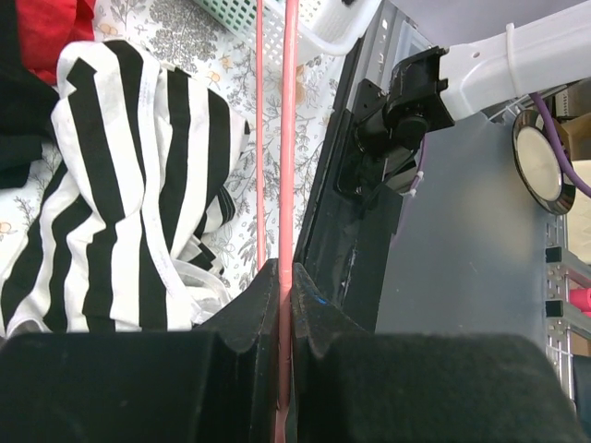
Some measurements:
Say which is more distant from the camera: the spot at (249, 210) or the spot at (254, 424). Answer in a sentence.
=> Measured from the camera, the farther of the spot at (249, 210) and the spot at (254, 424) is the spot at (249, 210).
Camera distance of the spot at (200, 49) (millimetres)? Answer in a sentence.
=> Seen from the camera, the spot at (200, 49) lies at a depth of 424mm.
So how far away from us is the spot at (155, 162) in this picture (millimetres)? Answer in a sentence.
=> The spot at (155, 162) has a depth from the camera of 285mm.
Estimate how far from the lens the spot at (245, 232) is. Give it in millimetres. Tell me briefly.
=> The depth of the spot at (245, 232) is 398mm.
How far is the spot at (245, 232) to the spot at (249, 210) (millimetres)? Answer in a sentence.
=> In the real scene, the spot at (245, 232) and the spot at (249, 210) are separated by 25mm, point to point.
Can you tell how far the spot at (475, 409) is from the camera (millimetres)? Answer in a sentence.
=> The distance between the camera and the spot at (475, 409) comes out to 29mm.
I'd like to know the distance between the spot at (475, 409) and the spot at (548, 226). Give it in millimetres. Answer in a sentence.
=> distance from the spot at (475, 409) to the spot at (548, 226) is roughly 857mm
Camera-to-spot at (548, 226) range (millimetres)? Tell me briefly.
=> From the lens, the spot at (548, 226) is about 720mm away.
